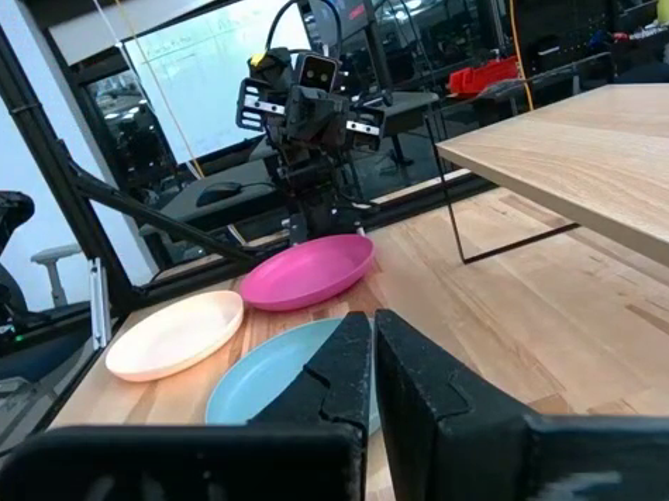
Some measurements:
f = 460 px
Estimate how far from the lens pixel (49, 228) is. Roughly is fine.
250 centimeters or so.
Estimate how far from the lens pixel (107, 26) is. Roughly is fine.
334 centimeters or so.
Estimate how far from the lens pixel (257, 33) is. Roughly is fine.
322 centimeters or so.
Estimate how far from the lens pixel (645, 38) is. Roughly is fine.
224 centimeters or so.
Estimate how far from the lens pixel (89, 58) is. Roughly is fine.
340 centimeters or so.
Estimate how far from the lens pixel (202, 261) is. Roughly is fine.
85 centimeters or so.
